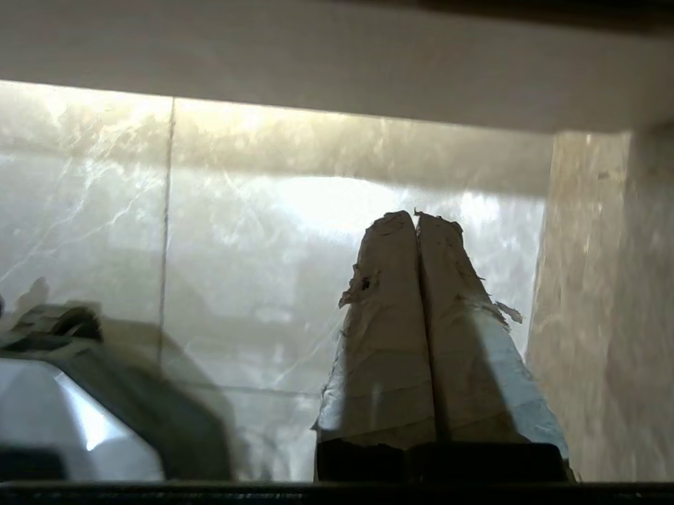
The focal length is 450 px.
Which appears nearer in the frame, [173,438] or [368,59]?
[368,59]

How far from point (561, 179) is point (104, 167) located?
25.86 inches

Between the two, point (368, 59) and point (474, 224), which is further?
point (474, 224)

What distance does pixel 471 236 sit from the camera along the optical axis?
659 millimetres

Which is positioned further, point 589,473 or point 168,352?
point 168,352

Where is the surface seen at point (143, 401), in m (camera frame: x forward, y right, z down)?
(0.545, -0.224, 0.174)

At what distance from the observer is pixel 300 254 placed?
67.8 centimetres

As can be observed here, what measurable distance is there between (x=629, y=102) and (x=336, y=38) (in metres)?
0.226

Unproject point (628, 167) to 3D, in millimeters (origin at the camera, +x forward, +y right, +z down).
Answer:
(432, 297, -87)

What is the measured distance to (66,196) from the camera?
27.38 inches

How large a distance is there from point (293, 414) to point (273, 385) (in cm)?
5.5

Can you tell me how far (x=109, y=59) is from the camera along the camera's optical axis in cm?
32.5

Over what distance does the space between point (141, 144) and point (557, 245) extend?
0.612 metres

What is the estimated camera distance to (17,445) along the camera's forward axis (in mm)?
490

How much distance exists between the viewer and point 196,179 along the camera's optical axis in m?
0.682

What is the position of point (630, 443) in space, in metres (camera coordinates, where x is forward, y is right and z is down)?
(0.399, 0.277, 0.181)

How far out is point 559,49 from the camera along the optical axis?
221mm

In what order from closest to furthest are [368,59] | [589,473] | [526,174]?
[368,59]
[589,473]
[526,174]

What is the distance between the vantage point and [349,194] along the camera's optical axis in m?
0.667

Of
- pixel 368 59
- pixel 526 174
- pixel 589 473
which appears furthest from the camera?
pixel 526 174

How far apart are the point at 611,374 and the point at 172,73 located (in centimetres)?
49.3

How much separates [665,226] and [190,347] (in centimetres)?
63.5

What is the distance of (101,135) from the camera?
68.6 cm
